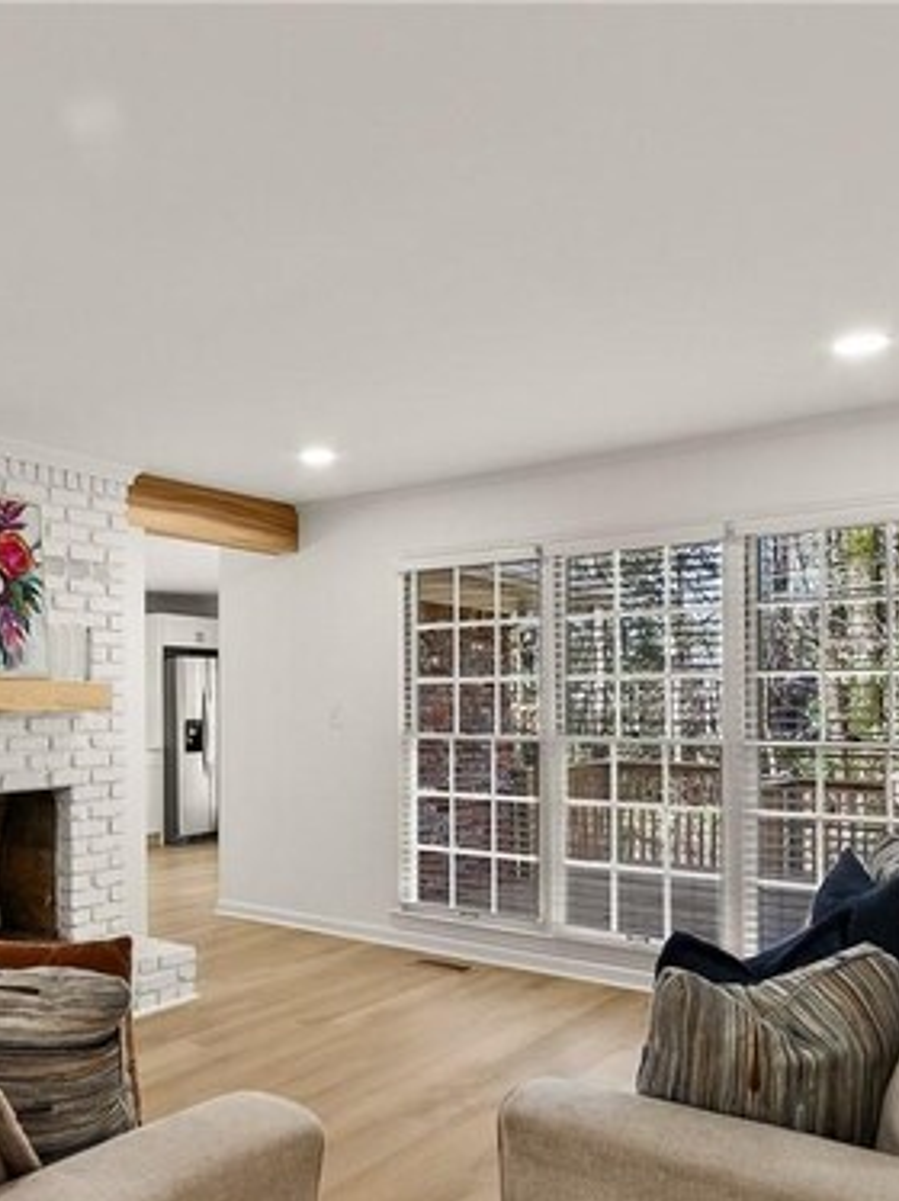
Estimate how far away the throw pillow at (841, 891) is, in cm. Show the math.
Edges: (808, 919), (872, 876)
Physical size ≈ 18.6 cm
Size in the image = √((872 − 808)² + (919 − 876)²) = 77 px
Focal length ≈ 1090 px
Distance = focal length × physical size / size in the image = 1090 × 18.6 / 77 = 263.3 cm
